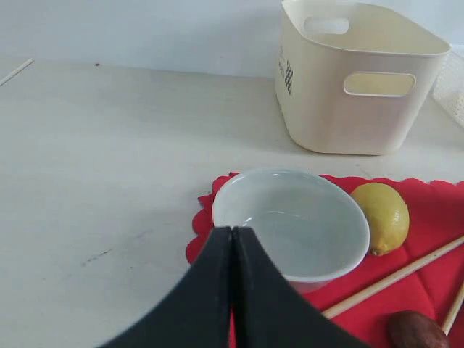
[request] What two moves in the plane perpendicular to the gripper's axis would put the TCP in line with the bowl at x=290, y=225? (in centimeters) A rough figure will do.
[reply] right: 6; down: 11
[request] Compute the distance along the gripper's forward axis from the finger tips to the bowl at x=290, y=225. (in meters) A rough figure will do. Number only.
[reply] 0.20
